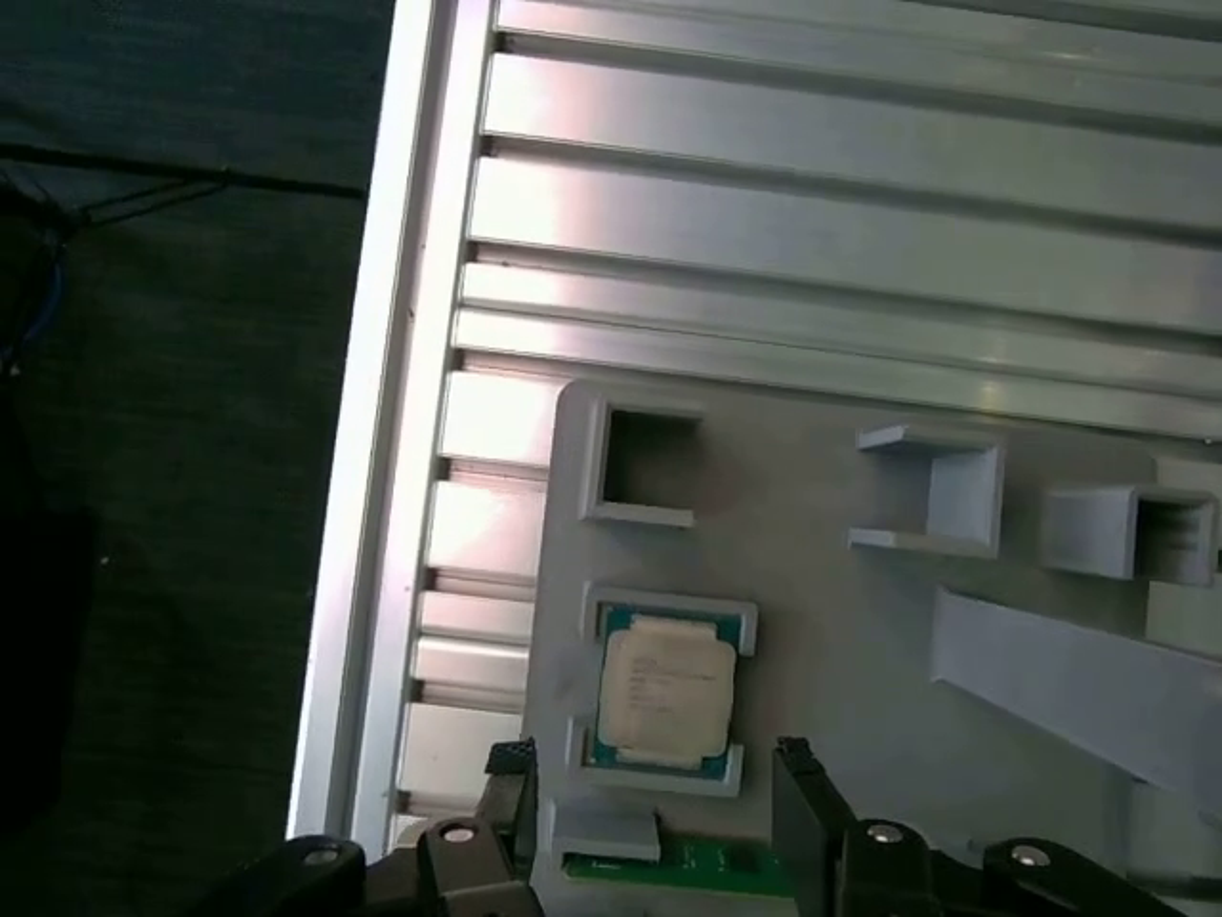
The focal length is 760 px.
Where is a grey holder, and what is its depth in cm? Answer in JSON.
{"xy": [961, 524], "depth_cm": 24.4}
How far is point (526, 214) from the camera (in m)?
0.28
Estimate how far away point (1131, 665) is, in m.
0.17
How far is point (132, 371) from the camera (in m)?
1.12
